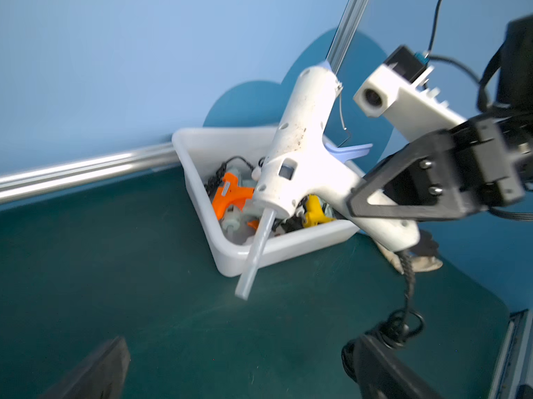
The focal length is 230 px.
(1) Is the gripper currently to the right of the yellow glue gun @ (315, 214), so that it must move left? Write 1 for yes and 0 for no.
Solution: 0
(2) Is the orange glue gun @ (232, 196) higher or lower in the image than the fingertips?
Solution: Higher.
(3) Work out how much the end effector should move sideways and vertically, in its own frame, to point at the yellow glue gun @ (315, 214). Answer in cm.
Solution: 14.4 cm right / 14.7 cm down.
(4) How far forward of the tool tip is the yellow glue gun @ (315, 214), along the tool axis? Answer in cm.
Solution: 35.1 cm.
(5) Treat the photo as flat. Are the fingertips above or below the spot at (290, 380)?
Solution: Above.
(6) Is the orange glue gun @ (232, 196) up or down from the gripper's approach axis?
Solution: Down.
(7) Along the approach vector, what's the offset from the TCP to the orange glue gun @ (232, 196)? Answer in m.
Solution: 0.339 m.
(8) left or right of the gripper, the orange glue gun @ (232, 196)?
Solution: Left.
